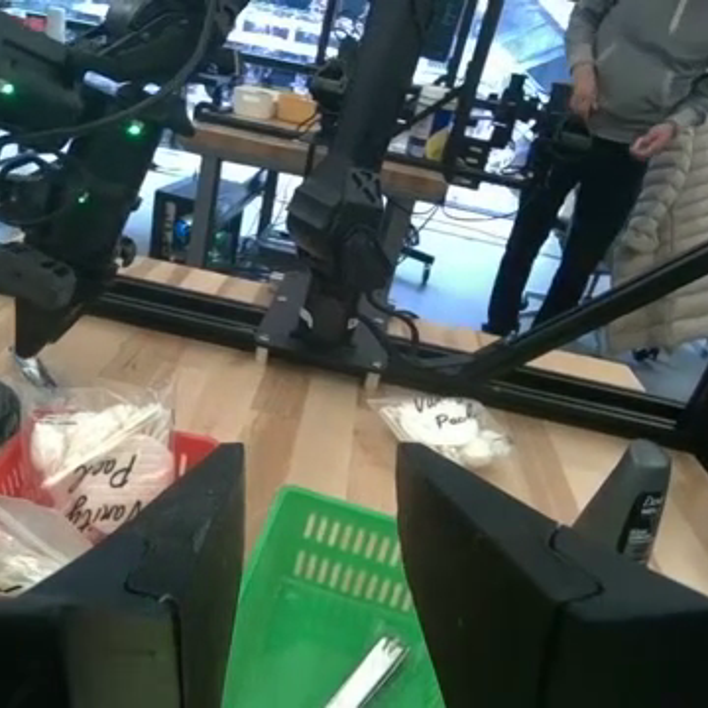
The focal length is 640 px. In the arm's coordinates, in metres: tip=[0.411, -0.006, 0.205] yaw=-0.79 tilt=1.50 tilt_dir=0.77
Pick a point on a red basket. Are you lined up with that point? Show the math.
Red basket: pixel (2, 480)
Spot straight below the gripper: below the image
Offset right in the image ≈ -0.127 m
Offset up in the image ≈ 0.180 m
Image right, in the arm's axes = (cos(yaw), sin(yaw)) = (cos(-0.79), sin(-0.79)) = (0.704, -0.710)
Image up, in the arm's axes = (-sin(yaw), cos(yaw)) = (0.710, 0.704)
Move = offset right × image right + offset up × image up = -0.127 × (0.704, -0.710) + 0.180 × (0.710, 0.704) = (0.038, 0.217) m
Goal = tip + move = (0.411, -0.006) + (0.038, 0.217) = (0.449, 0.211) m
Length of the move = √(0.038² + 0.217²) = 0.220 m
Lined up (within 0.02 m)? 0.220 ≥ 0.02, so no
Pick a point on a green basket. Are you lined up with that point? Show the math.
Green basket: pixel (327, 598)
Spot straight below the gripper: below the image
Offset right in the image ≈ 0.054 m
Offset up in the image ≈ 0.183 m
Image right, in the arm's axes = (cos(yaw), sin(yaw)) = (cos(-0.79), sin(-0.79)) = (0.704, -0.710)
Image up, in the arm's axes = (-sin(yaw), cos(yaw)) = (0.710, 0.704)
Move = offset right × image right + offset up × image up = 0.054 × (0.704, -0.710) + 0.183 × (0.710, 0.704) = (0.168, 0.090) m
Goal = tip + move = (0.411, -0.006) + (0.168, 0.090) = (0.579, 0.084) m
Length of the move = √(0.168² + 0.090²) = 0.191 m
Lined up (within 0.02 m)? 0.191 ≥ 0.02, so no
